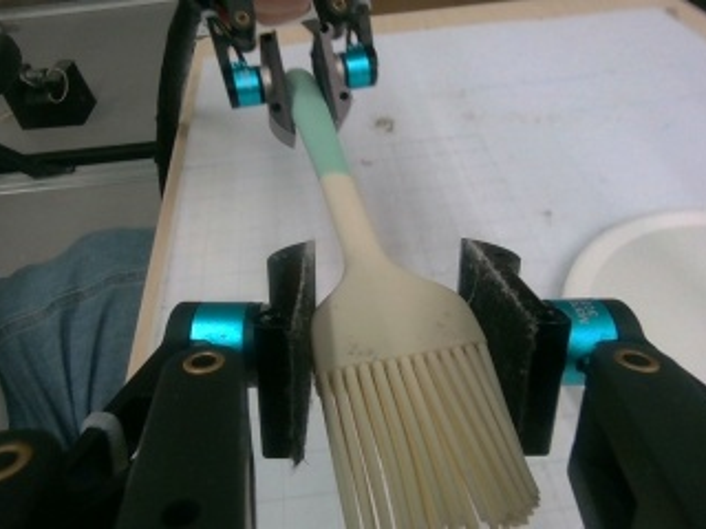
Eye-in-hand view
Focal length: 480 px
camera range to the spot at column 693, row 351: 24.1 cm
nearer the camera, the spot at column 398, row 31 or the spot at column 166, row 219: the spot at column 166, row 219
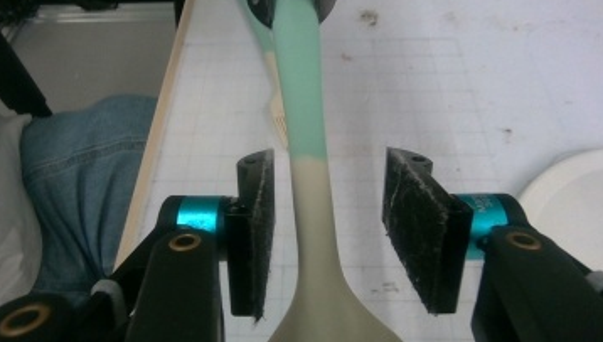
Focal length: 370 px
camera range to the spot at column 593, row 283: 6.2 cm
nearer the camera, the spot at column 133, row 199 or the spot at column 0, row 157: the spot at column 133, row 199
